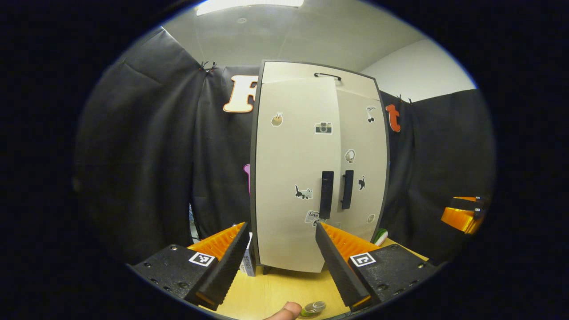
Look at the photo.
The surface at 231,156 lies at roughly 29.1 inches from the camera.
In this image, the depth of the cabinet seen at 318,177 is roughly 14.1 inches.
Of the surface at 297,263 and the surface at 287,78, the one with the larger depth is the surface at 287,78.
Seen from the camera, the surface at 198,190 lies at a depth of 26.1 inches.
